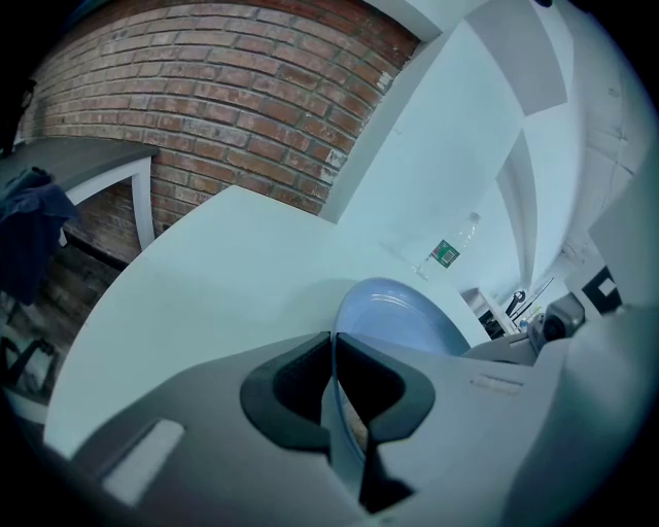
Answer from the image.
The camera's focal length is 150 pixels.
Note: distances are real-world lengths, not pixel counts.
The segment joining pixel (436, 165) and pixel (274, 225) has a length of 412 millimetres.
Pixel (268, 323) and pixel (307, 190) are 480 millimetres apart.
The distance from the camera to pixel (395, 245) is 457 millimetres.
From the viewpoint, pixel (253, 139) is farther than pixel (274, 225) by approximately 123 millimetres.
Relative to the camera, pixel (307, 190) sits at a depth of 502 millimetres.
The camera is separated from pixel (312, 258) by 229 millimetres.
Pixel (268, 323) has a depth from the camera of 123 millimetres.
